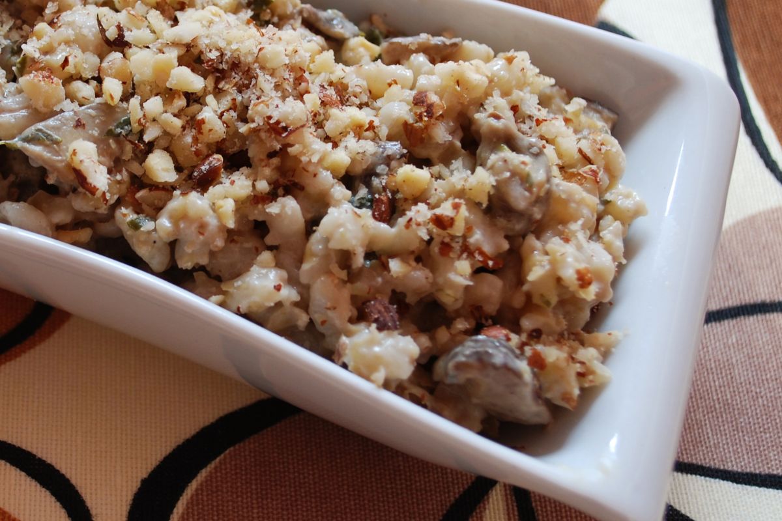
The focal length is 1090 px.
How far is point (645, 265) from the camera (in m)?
0.25
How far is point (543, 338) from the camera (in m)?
0.24
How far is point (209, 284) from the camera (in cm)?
24.7
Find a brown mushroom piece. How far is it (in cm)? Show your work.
Pixel: (515, 174)
Endpoints: (500, 118), (527, 230)
Apparent span = sqrt((527 - 500)^2 + (230 - 118)^2) = 115 px
Actual span: about 2.6 cm
Distance = focal length * actual span / apparent span = 1090 * 2.6 / 115 = 24.6 cm
